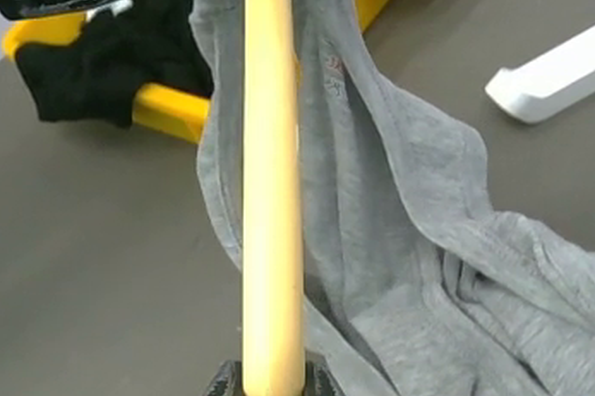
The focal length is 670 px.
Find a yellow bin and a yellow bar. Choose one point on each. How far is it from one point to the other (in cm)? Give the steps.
Yellow bin: pixel (168, 110), depth ≈ 41.7 cm
Yellow bar: pixel (271, 247), depth ≈ 12.8 cm
Gap across the image ≈ 12.6 cm
Depth gap = 41.7 − 12.8 = 28.9 cm
Total distance = √(gap across the image² + depth gap²) = √(12.6² + 28.9²) = 31.5 cm
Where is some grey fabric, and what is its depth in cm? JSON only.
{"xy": [546, 376], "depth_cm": 24.3}
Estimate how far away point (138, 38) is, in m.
0.440
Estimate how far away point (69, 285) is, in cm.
44.3
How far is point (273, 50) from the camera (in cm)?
14.7
